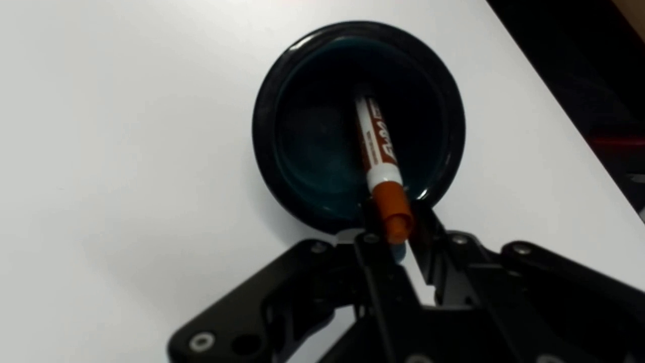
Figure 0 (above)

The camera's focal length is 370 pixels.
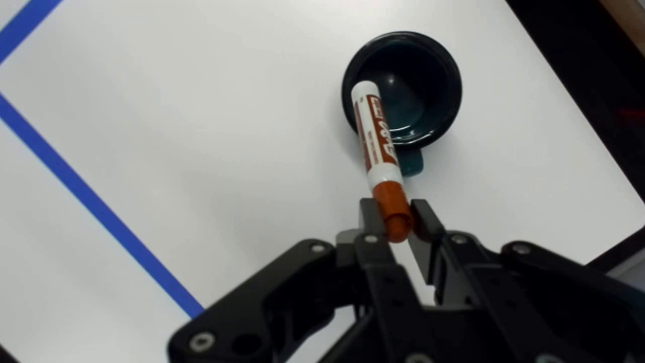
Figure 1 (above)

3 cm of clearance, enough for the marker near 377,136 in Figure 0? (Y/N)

Y

